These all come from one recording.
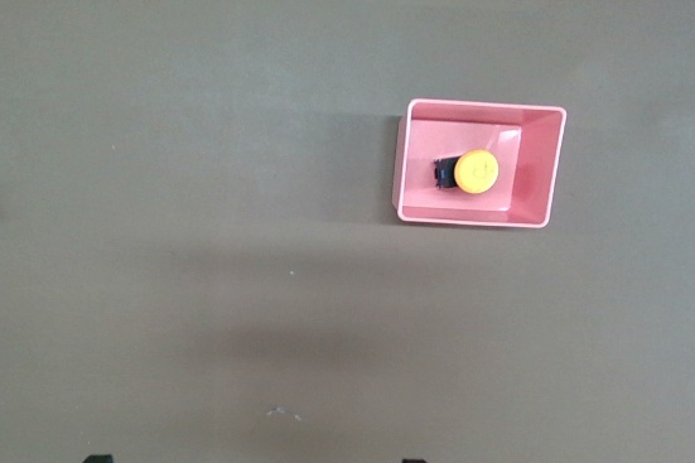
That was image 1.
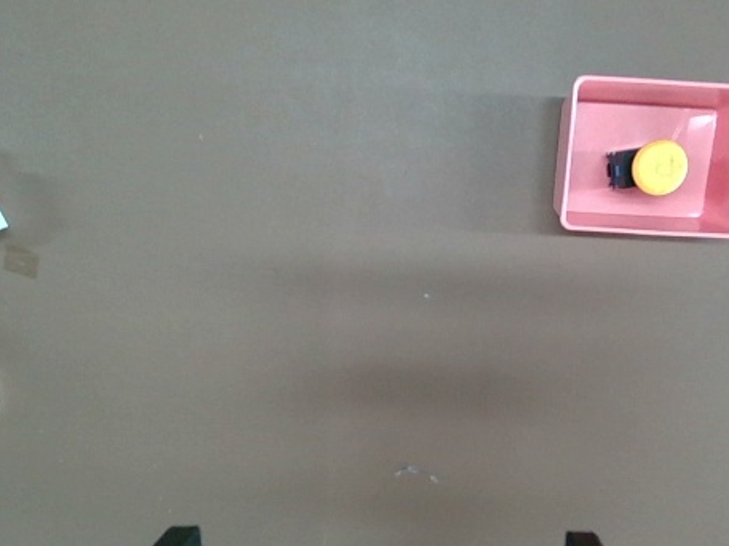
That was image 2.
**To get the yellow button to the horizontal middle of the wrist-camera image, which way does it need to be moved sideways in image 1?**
left

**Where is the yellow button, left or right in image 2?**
right

